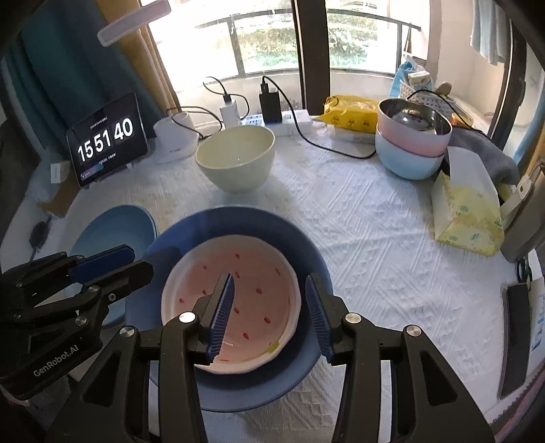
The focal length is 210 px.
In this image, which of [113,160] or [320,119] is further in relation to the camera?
[113,160]

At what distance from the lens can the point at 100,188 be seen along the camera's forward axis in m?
0.394

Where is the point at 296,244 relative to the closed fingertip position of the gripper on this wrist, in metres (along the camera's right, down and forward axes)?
(0.020, -0.019, 0.034)

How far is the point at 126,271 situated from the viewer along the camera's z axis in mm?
109

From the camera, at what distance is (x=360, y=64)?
143.5cm

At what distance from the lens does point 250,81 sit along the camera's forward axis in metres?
1.545

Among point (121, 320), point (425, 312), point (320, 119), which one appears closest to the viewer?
point (425, 312)

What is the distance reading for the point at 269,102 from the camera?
0.353 metres

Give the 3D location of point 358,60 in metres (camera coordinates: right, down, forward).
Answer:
(0.832, -1.526, 1.405)

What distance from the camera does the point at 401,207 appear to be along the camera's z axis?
0.252 metres

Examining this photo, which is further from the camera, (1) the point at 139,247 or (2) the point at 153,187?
(2) the point at 153,187

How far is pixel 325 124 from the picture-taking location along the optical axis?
0.407 metres

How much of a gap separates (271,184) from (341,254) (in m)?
0.150

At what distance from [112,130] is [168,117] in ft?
0.514

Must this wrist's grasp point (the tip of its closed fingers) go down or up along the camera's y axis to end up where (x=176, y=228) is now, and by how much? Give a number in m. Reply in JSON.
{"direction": "up", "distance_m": 0.031}

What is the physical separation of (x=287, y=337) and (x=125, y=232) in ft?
0.962

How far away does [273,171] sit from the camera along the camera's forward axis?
0.334 m

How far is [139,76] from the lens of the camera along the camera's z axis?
0.317 m

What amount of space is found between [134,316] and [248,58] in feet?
6.612

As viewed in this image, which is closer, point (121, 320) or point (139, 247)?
point (121, 320)

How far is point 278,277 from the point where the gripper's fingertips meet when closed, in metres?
0.045

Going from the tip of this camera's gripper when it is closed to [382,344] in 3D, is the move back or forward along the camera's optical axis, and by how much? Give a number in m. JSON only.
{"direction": "back", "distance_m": 0.065}

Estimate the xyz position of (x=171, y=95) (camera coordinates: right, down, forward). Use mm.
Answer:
(-238, -307, 399)

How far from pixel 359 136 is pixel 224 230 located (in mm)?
302

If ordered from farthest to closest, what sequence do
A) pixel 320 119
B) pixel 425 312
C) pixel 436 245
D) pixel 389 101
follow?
pixel 320 119 > pixel 389 101 > pixel 436 245 > pixel 425 312

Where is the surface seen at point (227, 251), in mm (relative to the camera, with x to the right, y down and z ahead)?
(-39, 27, 190)

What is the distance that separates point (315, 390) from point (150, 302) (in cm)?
17.4
